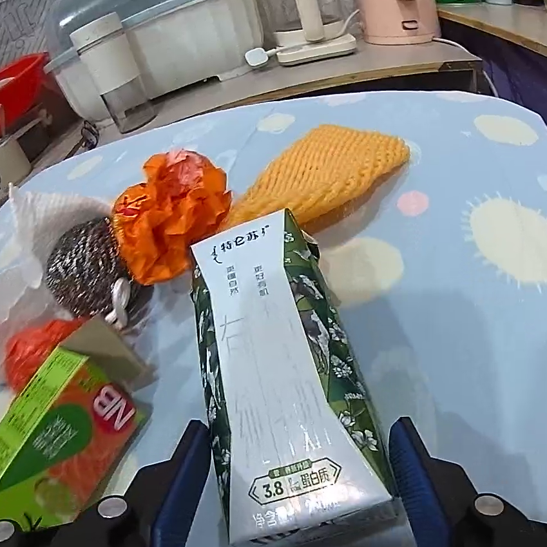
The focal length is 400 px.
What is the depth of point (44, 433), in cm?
12.4
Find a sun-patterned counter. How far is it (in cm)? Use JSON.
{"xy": [511, 297], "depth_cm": 16.7}
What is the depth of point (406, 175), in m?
0.233
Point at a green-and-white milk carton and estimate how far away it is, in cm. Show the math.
Pixel: (291, 386)
Edge pixels: (205, 400), (354, 359)
Apparent span = √((354 − 205)² + (400 − 359)²) = 155 px
Actual span ≈ 4.8 cm
Distance = focal length × actual span ÷ apparent span = 400 × 4.8 ÷ 155 = 12.4 cm
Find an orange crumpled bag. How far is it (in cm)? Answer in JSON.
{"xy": [176, 207], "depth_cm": 18.3}
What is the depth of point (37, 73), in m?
0.551
